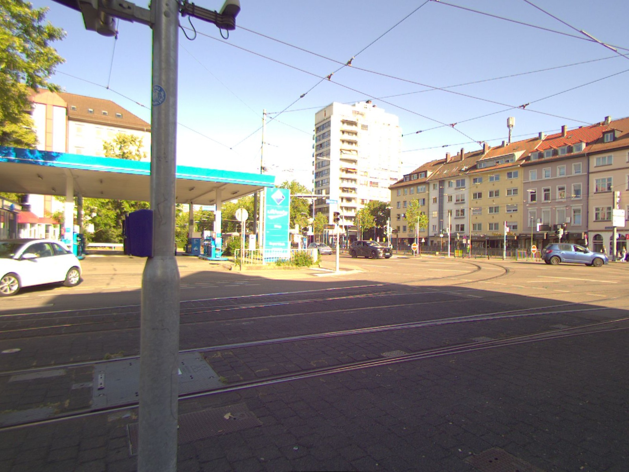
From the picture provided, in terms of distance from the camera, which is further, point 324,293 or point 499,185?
point 499,185

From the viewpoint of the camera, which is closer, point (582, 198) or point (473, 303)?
point (473, 303)

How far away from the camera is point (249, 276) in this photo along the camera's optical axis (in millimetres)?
15316

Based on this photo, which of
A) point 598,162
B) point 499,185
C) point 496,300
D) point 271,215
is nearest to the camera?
point 496,300

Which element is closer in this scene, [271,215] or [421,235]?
[271,215]

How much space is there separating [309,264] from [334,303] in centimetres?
1216

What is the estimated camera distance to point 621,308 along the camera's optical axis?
8.02m

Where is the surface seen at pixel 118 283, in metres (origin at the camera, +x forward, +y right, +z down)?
(13.10, -6.51, 1.51)

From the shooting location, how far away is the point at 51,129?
49940mm

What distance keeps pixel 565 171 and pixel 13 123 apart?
72.1 metres

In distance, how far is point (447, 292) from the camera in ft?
33.2

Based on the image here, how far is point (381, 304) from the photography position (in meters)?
8.21

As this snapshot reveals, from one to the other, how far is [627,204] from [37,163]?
62.0 meters

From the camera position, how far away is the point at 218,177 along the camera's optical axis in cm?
2277

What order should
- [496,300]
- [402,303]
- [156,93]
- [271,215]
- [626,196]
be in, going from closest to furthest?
[156,93], [402,303], [496,300], [271,215], [626,196]

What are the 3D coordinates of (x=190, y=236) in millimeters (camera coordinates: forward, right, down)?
(31841, -10059, 35)

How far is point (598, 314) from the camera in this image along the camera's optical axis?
7.38 metres

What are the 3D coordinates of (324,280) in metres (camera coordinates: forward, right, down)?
(13.45, 0.37, 1.49)

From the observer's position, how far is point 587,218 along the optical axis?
174 ft

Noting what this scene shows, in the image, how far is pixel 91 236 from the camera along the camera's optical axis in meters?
48.7

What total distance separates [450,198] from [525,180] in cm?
1572

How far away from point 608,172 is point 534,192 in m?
10.5

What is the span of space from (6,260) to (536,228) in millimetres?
64938
